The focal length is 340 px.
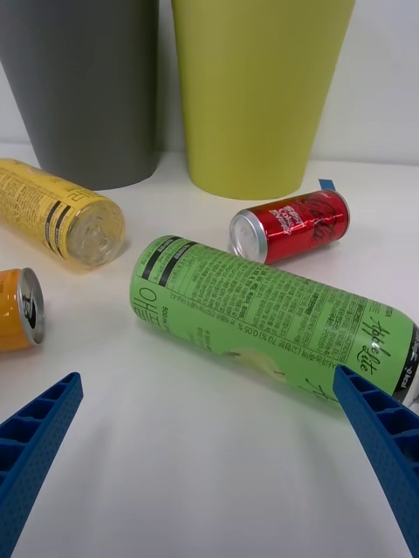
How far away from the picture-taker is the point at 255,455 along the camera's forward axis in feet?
0.588

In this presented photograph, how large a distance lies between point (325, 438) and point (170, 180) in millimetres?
376

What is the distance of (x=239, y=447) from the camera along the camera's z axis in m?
0.182

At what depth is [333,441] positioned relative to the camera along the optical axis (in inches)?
7.34

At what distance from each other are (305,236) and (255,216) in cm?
5.1

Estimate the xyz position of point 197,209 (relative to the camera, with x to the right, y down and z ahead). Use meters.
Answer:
(-0.012, -0.082, 0.401)

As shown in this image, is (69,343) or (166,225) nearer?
(69,343)

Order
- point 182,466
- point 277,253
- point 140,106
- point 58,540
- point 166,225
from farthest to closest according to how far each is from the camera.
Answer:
point 140,106
point 166,225
point 277,253
point 182,466
point 58,540

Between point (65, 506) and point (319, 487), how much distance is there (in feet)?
0.400

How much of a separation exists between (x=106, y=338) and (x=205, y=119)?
10.60 inches

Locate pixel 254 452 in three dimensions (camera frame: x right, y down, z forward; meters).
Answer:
(0.025, 0.092, 0.181)

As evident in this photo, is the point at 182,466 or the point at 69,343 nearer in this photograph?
the point at 182,466

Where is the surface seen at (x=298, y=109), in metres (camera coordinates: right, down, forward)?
(0.095, -0.180, 0.359)

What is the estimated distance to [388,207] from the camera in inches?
16.53

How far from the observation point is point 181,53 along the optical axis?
1.206ft

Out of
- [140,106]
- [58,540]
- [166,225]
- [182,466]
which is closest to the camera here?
[58,540]

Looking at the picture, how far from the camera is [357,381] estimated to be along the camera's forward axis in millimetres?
135

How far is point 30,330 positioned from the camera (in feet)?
0.734

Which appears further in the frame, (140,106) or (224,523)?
(140,106)

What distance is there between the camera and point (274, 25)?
0.981ft

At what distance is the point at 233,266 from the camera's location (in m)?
0.204

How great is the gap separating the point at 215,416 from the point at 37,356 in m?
0.125

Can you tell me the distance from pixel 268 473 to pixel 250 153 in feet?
1.057
